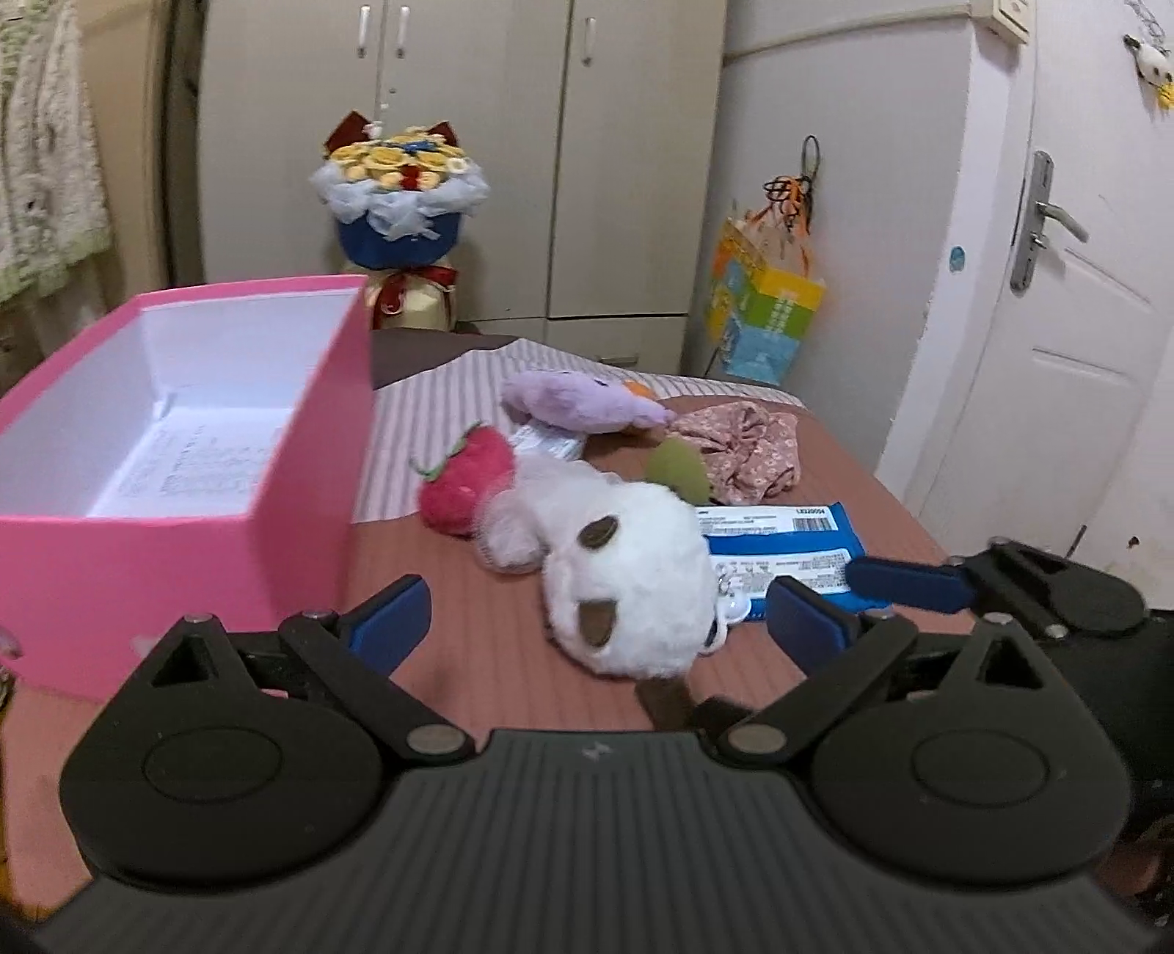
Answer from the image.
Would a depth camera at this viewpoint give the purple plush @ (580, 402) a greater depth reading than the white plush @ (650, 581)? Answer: yes
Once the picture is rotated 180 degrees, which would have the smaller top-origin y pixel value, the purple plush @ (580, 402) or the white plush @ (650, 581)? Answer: the white plush
